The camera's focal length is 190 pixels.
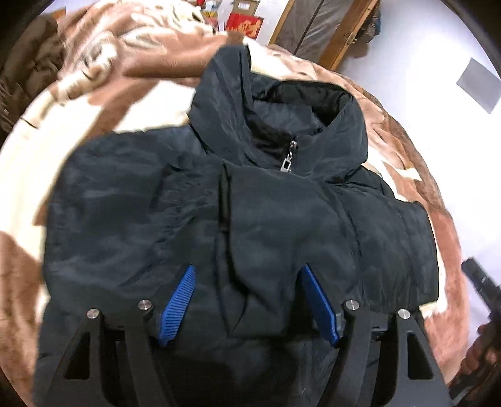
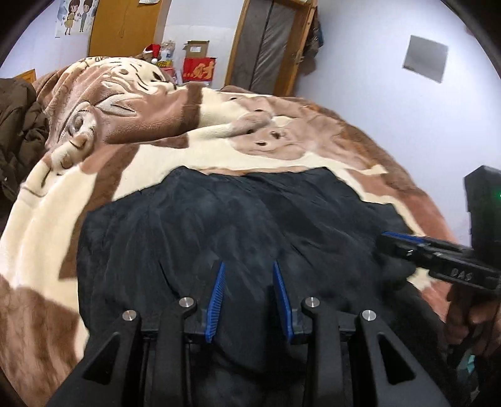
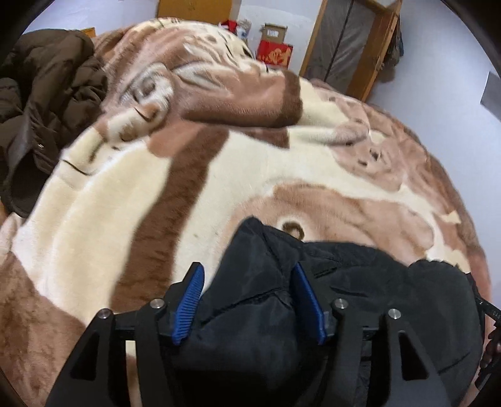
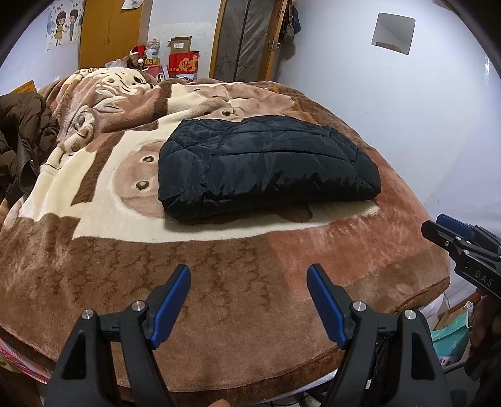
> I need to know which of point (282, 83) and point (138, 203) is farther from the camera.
Point (282, 83)
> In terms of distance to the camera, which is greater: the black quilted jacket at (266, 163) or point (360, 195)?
Point (360, 195)
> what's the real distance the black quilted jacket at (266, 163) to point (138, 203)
26.5 cm
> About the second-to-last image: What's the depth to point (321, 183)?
30.9 cm
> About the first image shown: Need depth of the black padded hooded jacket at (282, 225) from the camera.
12.3 cm
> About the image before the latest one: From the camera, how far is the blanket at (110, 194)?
21.0 cm
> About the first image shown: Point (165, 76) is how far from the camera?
31.8 cm
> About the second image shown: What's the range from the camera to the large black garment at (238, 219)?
18.1 cm
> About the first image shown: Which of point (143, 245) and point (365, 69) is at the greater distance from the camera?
Point (365, 69)
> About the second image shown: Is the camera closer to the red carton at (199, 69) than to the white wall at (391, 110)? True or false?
False
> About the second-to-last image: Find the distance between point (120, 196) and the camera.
21.7 cm
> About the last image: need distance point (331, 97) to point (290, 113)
118.5 cm
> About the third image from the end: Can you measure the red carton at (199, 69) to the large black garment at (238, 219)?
254.6 cm
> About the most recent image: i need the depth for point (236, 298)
25.2 cm
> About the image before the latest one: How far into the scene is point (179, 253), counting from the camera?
19.7 cm
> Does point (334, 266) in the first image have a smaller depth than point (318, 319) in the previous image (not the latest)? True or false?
False
